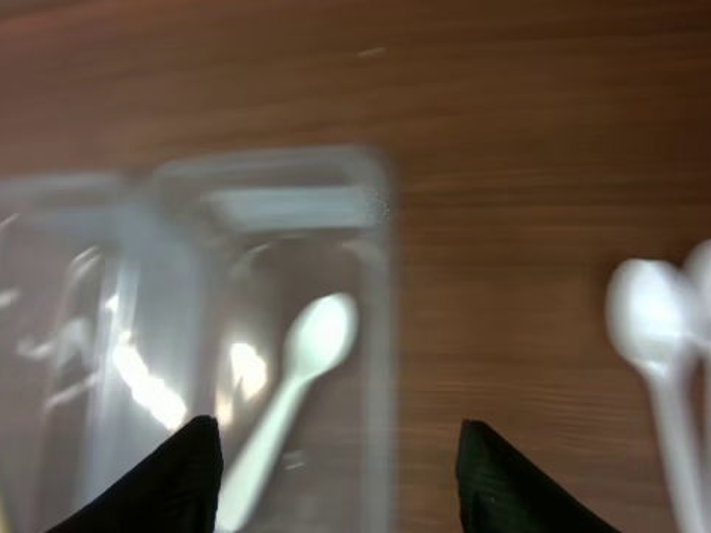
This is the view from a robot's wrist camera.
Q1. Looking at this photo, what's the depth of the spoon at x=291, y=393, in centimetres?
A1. 30.3 cm

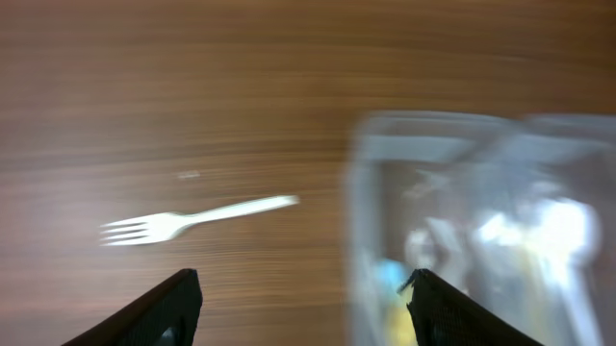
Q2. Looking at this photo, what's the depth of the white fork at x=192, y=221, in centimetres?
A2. 30.4 cm

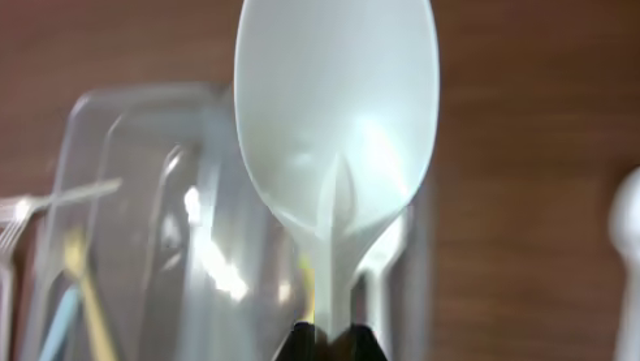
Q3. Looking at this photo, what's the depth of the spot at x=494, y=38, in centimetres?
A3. 32.6 cm

